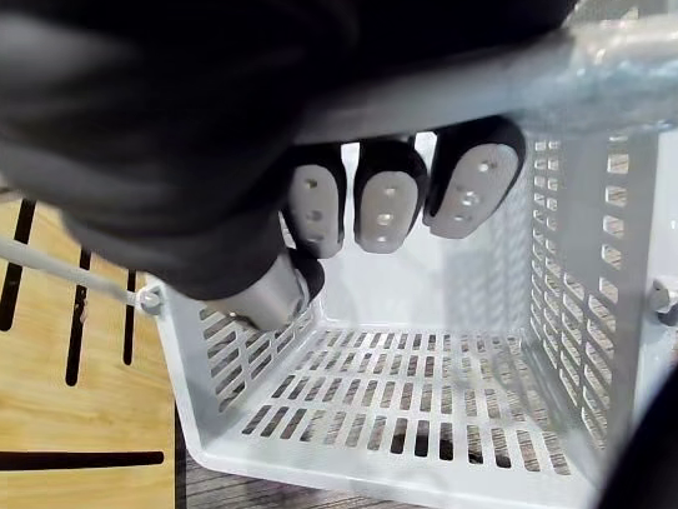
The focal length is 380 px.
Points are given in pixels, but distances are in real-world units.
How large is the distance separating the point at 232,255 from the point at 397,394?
0.884 ft

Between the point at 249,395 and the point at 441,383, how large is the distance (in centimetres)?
15.9

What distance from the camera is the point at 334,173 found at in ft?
0.276

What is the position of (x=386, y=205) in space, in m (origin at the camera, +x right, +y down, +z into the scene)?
(0.011, -0.012, 0.093)

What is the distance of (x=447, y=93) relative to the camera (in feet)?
0.228

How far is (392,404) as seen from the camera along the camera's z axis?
298 mm

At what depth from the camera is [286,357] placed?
355mm

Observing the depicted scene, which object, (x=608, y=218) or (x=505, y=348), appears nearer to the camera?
(x=608, y=218)

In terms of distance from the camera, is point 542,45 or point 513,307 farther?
point 513,307

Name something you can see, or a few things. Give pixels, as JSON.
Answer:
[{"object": "pale slotted basket", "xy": [576, 263]}]

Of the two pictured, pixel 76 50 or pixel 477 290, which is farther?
pixel 477 290

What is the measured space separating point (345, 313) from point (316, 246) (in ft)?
1.045

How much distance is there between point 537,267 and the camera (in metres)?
0.314

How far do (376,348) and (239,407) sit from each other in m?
0.148

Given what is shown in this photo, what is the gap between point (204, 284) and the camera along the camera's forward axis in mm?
78

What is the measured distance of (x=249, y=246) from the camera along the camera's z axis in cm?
7.5

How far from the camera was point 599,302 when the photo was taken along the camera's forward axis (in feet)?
0.664

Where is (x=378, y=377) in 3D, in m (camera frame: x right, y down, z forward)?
(0.035, 0.108, 0.332)
